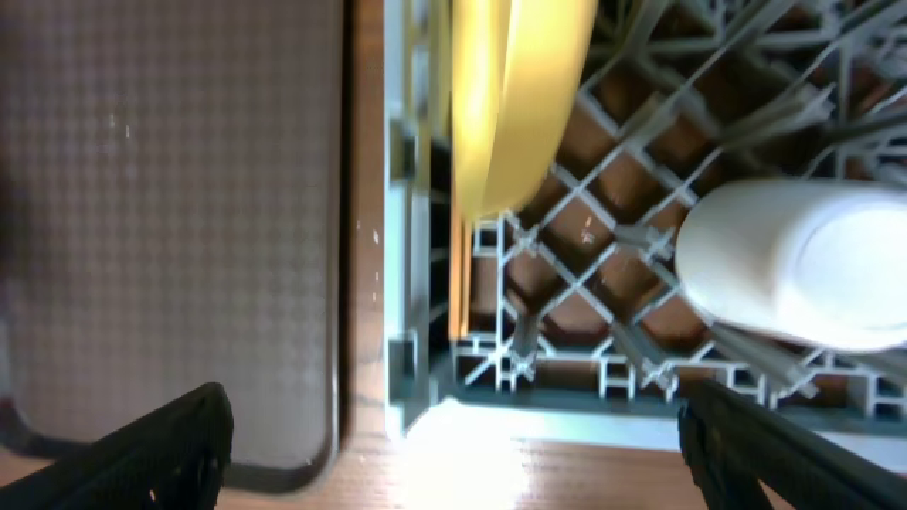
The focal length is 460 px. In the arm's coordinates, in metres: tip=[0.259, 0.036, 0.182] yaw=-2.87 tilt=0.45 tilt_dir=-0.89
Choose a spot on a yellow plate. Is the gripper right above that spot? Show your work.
Yellow plate: pixel (510, 85)
Going straight down, the gripper lands at: (507, 306)
Offset right in the image ≈ 0.011 m
Offset up in the image ≈ 0.076 m
Image right, in the arm's axes = (cos(yaw), sin(yaw)) = (cos(-2.87), sin(-2.87)) = (-0.963, -0.268)
Image up, in the arm's axes = (-sin(yaw), cos(yaw)) = (0.268, -0.963)
Move = offset right × image right + offset up × image up = 0.011 × (-0.963, -0.268) + 0.076 × (0.268, -0.963) = (0.010, -0.076) m
Target = tip + move = (0.259, 0.036) + (0.010, -0.076) = (0.269, -0.040) m
Length of the move = √(0.010² + (-0.076)²) = 0.077 m
Lined up (within 0.02 m)? 0.077 ≥ 0.02, so no
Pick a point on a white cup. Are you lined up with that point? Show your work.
White cup: pixel (801, 262)
Going straight down, the gripper lands at: (507, 306)
Offset right in the image ≈ 0.107 m
Offset up in the image ≈ 0.030 m
Image right, in the arm's axes = (cos(yaw), sin(yaw)) = (cos(-2.87), sin(-2.87)) = (-0.963, -0.268)
Image up, in the arm's axes = (-sin(yaw), cos(yaw)) = (0.268, -0.963)
Move = offset right × image right + offset up × image up = 0.107 × (-0.963, -0.268) + 0.030 × (0.268, -0.963) = (-0.095, -0.058) m
Target = tip + move = (0.259, 0.036) + (-0.095, -0.058) = (0.164, -0.022) m
Length of the move = √((-0.095)² + (-0.058)²) = 0.111 m
Lined up (within 0.02 m)? 0.111 ≥ 0.02, so no
